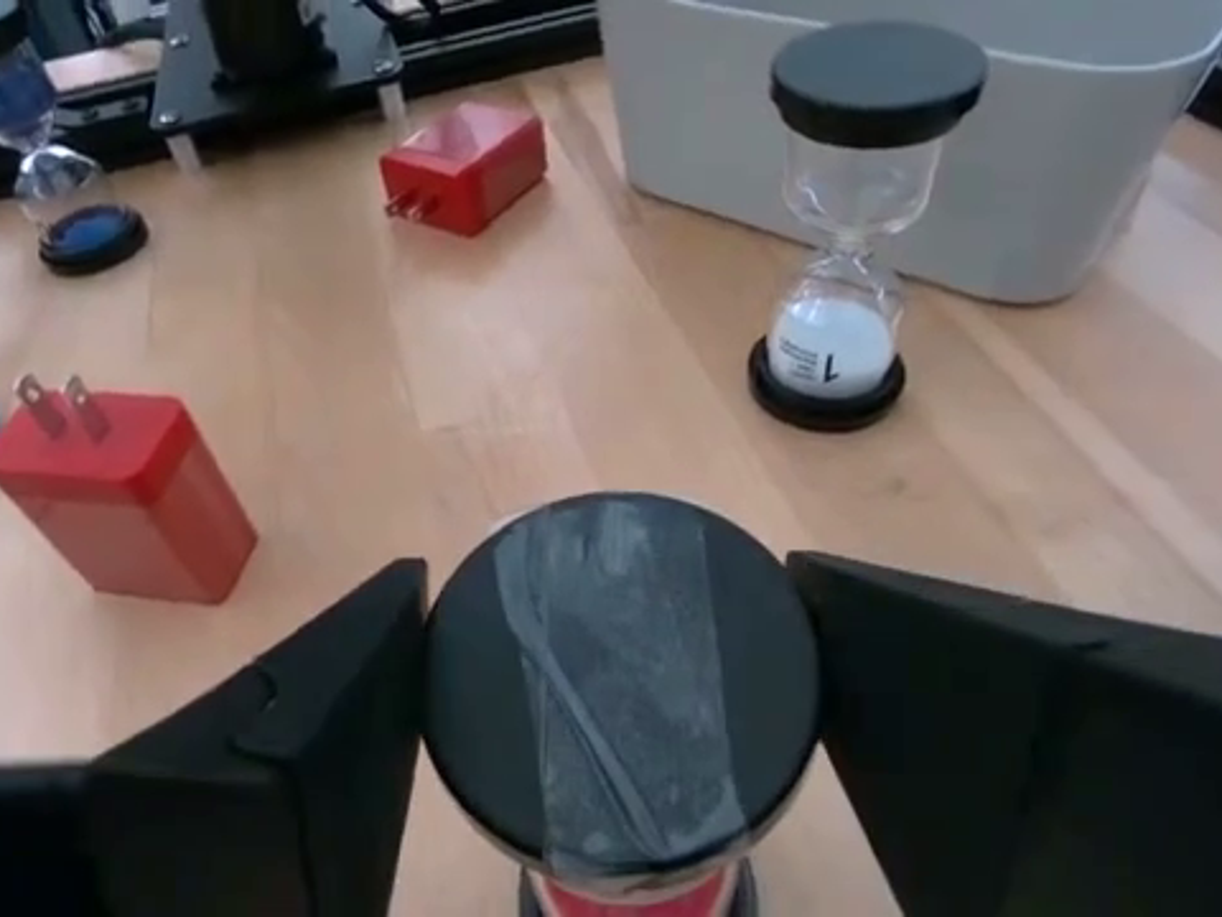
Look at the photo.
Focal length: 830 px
Pushing the round black cap at (92, 240) to the dark round cap at (879, 80) moves it, in depth from the camera, closer
direction to move the round black cap at (92, 240) to reach the dark round cap at (879, 80), left or right: right
